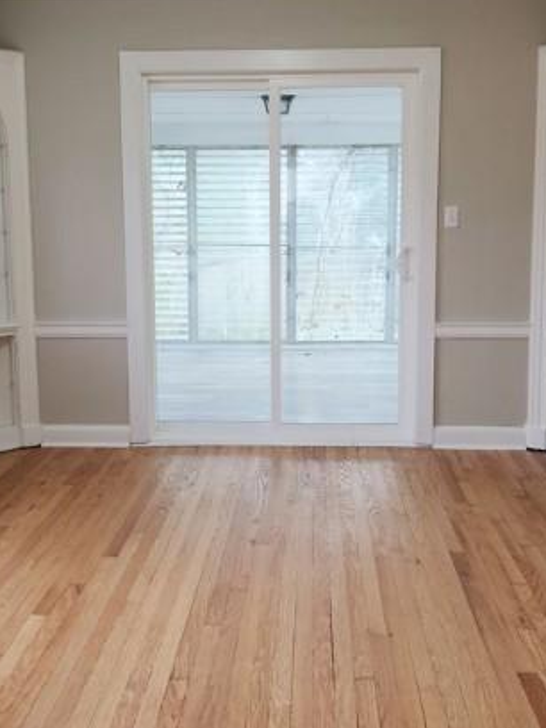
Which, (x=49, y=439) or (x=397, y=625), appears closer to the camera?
(x=397, y=625)

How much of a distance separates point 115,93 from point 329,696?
11.0 feet

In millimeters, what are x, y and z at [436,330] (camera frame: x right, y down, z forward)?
(914, -191, 4591)

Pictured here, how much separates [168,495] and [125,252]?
1.44 m

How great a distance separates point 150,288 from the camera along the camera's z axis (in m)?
4.60

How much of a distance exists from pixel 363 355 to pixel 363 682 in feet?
9.78

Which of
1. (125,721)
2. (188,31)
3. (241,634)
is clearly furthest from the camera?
(188,31)

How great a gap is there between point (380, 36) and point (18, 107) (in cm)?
202

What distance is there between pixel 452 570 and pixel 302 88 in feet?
8.87

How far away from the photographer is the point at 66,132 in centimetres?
442

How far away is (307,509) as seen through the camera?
12.3 feet

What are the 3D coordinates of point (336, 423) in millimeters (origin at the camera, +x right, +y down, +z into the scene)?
(370, 348, 4825)

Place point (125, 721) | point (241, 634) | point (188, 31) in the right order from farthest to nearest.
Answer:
point (188, 31), point (241, 634), point (125, 721)

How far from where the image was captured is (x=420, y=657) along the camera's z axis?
253 cm

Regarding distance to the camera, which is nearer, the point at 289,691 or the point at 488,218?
the point at 289,691

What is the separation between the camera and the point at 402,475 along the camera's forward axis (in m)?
4.21

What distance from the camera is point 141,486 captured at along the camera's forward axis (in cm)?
407

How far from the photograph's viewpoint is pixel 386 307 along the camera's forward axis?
4810 mm

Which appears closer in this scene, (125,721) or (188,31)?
(125,721)

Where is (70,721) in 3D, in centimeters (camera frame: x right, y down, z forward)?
(-54, 96, 219)

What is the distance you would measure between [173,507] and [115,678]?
4.59 feet

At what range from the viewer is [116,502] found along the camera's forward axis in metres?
3.84

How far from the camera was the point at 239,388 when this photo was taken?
5.37 meters
